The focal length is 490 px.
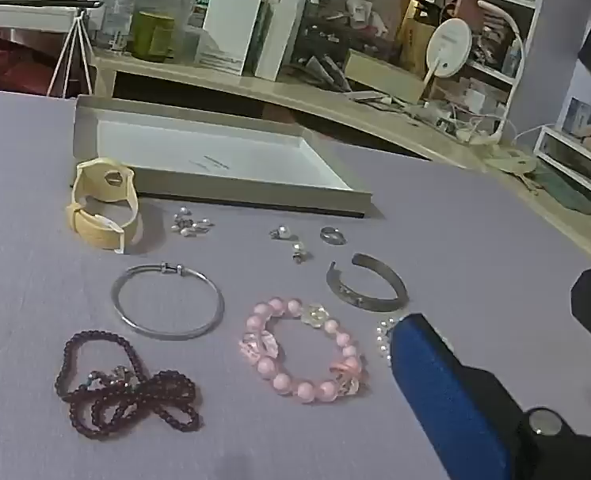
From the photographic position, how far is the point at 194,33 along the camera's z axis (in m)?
0.944

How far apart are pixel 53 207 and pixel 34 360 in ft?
0.534

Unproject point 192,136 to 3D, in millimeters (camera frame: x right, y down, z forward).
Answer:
(-120, -123, 560)

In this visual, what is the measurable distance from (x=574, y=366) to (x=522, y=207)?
1.388ft

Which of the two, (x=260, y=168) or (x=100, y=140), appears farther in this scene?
(x=260, y=168)

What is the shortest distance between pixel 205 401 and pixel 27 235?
6.99 inches

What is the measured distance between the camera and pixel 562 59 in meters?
1.081

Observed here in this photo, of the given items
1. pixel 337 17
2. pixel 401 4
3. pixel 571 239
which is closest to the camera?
pixel 571 239

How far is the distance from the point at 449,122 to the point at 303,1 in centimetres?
48.4

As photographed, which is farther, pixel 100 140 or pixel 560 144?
pixel 560 144

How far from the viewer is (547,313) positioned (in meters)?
0.457

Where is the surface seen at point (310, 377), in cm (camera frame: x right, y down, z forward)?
(1.1, 8.2, 28.3)

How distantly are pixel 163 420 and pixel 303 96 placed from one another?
0.901m

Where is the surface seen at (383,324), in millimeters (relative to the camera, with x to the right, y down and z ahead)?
(66, 62, 353)

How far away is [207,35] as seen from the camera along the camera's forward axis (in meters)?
0.957

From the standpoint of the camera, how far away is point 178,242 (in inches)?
14.28

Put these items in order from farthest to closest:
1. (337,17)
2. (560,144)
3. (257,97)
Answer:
1. (337,17)
2. (560,144)
3. (257,97)

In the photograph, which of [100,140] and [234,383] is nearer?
[234,383]

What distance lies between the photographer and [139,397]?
0.228 metres

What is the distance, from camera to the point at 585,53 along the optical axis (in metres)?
1.073

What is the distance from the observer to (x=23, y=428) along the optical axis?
0.185m

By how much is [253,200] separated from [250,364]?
20.1 cm

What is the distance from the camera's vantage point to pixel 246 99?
1035 millimetres
